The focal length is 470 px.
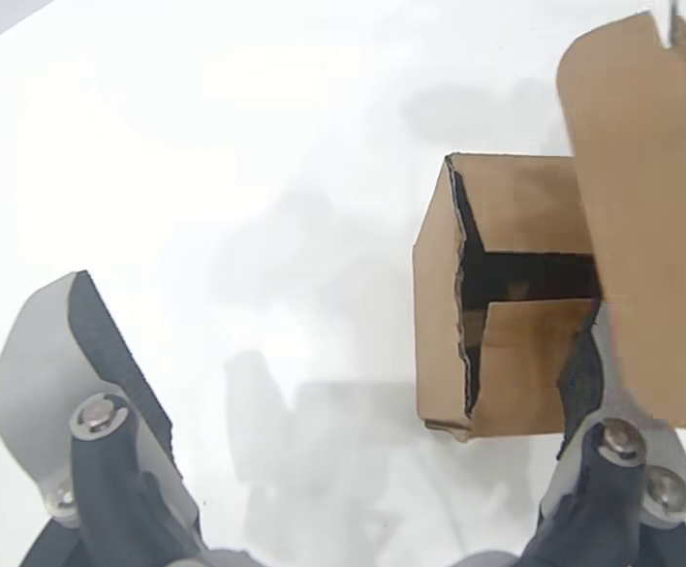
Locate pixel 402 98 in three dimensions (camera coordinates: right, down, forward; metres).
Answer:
(0.031, -0.096, 0.240)

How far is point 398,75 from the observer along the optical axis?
0.244m

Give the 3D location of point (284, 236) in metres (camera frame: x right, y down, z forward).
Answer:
(-0.027, -0.022, 0.220)

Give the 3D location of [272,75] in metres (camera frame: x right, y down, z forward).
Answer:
(-0.037, -0.109, 0.245)

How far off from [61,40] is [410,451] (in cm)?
27.9

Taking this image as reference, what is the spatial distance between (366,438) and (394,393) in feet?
0.073

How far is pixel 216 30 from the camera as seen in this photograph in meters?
0.253

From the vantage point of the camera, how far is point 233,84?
0.243 m

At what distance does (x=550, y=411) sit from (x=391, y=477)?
0.263 feet

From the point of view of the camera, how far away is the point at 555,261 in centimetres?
13.4

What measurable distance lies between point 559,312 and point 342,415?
10.2 centimetres

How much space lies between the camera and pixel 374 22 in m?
0.253

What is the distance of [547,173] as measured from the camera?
0.467 ft

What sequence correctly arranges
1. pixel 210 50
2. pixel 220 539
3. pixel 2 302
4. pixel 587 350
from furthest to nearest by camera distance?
pixel 210 50 > pixel 2 302 > pixel 220 539 > pixel 587 350

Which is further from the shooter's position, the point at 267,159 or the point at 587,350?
the point at 267,159

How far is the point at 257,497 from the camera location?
189 mm

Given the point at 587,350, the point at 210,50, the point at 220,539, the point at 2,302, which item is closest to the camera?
the point at 587,350

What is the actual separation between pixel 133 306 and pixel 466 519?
0.557 ft

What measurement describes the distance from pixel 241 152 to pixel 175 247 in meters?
0.057

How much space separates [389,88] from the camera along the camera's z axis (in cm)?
24.2

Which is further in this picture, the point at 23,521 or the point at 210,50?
the point at 210,50

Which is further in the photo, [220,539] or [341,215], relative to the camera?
[341,215]

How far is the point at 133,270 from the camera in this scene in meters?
0.216
